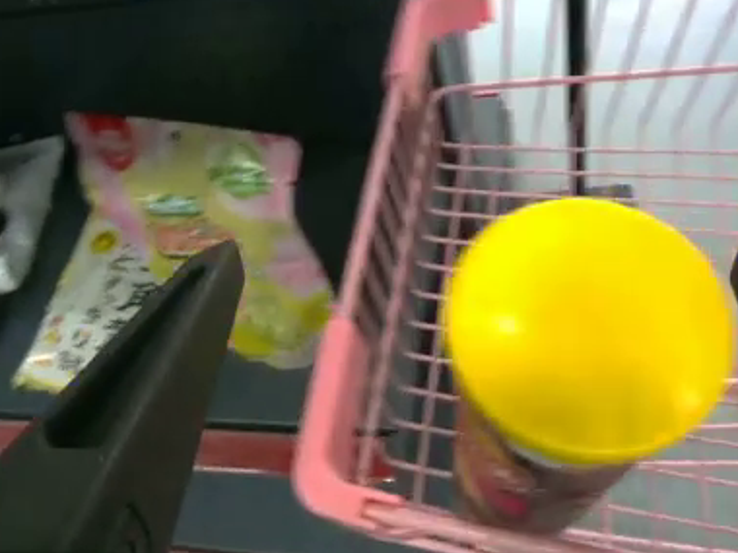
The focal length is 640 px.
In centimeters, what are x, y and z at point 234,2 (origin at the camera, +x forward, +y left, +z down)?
(50.8, 10.3, -21.2)

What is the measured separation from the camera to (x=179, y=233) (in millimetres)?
430

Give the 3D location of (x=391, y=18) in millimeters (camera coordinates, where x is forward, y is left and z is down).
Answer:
(490, -18, -198)

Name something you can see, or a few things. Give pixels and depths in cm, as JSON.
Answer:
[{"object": "yellow lid", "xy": [589, 332], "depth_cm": 12.8}]

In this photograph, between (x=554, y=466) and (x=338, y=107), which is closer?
(x=554, y=466)

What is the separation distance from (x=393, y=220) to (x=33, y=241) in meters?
0.459

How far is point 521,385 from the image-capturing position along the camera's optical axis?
127mm

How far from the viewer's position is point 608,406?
12.1cm

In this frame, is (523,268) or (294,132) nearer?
(523,268)

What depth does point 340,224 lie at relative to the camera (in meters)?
0.568

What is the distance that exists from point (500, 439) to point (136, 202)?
14.05 inches

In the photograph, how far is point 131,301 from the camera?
1.825 feet

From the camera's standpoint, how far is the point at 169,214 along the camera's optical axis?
1.381 feet

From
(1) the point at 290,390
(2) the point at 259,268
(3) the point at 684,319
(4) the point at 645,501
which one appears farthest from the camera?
(4) the point at 645,501

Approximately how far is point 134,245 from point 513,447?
38.8cm

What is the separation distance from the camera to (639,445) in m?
0.118

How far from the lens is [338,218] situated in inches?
22.51

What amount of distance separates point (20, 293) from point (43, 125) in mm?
177
